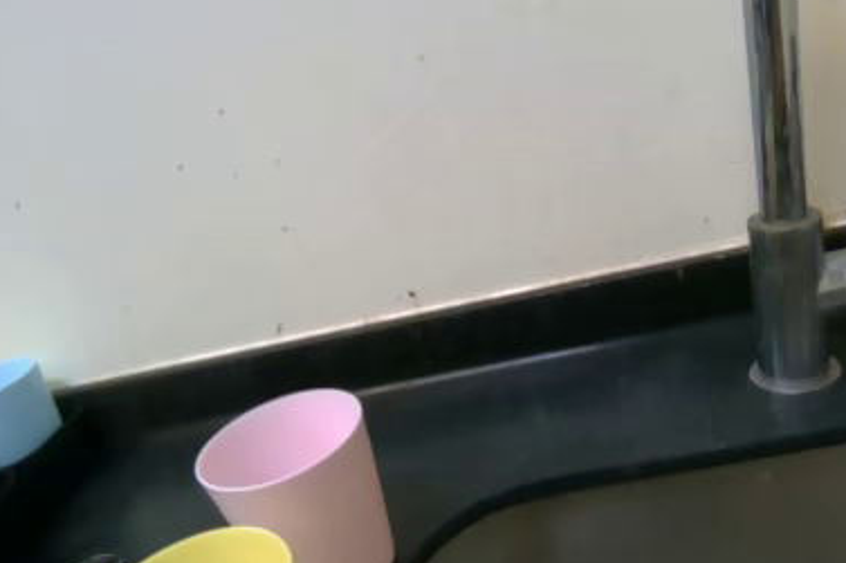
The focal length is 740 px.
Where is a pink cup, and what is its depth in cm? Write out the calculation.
Location: (288, 481)
Edges: (229, 522), (379, 485)
Size in the image = sqrt((379 - 229)^2 + (522 - 485)^2) = 154 px
Real size: about 6.4 cm
Depth = focal length * real size / size in the image = 740 * 6.4 / 154 = 30.8 cm
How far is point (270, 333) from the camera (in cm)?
51.3
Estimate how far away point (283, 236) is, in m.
0.483
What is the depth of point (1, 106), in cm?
45.6
